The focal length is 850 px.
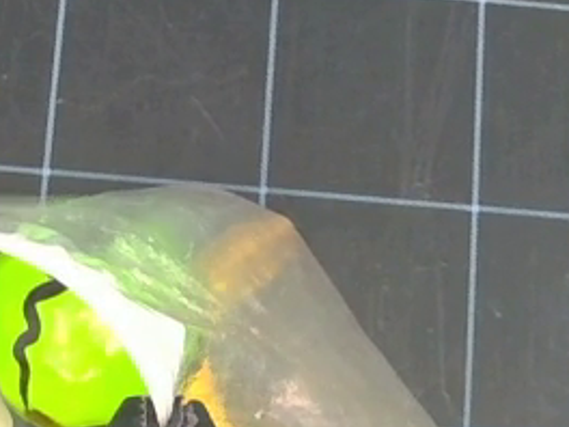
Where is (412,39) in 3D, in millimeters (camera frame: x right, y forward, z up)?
(62, 443, 84)

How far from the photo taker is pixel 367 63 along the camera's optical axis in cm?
43.6

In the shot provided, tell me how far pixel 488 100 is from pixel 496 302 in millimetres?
101

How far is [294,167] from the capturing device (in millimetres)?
418

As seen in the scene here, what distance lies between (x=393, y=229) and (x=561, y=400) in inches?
4.47

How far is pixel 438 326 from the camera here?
1.346 ft

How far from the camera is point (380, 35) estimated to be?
44.1 cm

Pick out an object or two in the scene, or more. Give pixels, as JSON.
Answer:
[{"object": "green round fruit", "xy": [52, 348]}]

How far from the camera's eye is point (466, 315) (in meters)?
0.41

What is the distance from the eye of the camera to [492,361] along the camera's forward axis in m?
0.41

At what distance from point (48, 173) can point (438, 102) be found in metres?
0.19

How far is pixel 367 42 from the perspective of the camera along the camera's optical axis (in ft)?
1.44

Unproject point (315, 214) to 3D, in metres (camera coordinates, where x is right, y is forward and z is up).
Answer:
(0.014, 0.414, -0.001)

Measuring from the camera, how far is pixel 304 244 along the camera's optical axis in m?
0.41

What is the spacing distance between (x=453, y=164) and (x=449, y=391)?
0.11m
